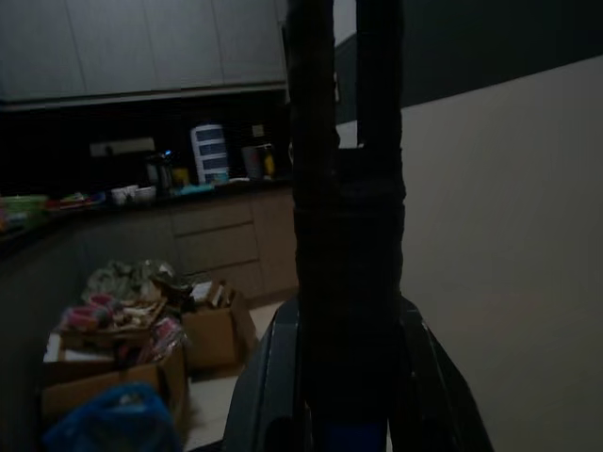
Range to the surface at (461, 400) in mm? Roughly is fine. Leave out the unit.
67
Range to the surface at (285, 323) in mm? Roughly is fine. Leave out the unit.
84
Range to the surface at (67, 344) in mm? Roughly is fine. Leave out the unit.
1214
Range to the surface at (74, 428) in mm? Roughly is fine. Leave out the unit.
1030
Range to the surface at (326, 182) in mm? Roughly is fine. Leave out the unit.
69
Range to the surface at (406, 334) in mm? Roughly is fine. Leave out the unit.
78
